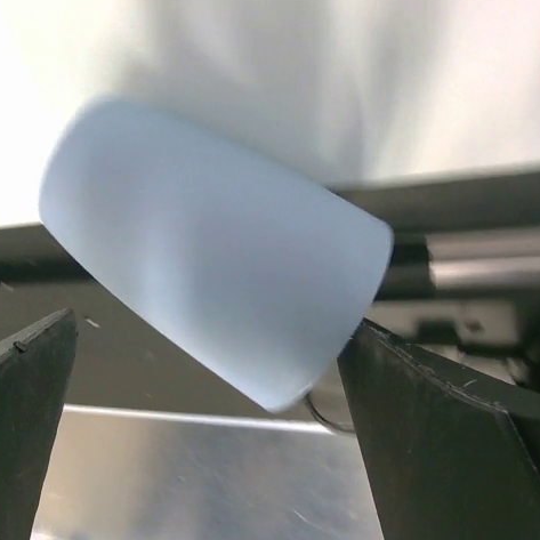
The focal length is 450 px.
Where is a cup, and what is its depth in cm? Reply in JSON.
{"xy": [203, 295], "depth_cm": 13.0}
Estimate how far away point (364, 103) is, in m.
0.149
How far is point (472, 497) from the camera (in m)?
0.074
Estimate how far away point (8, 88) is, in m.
0.182
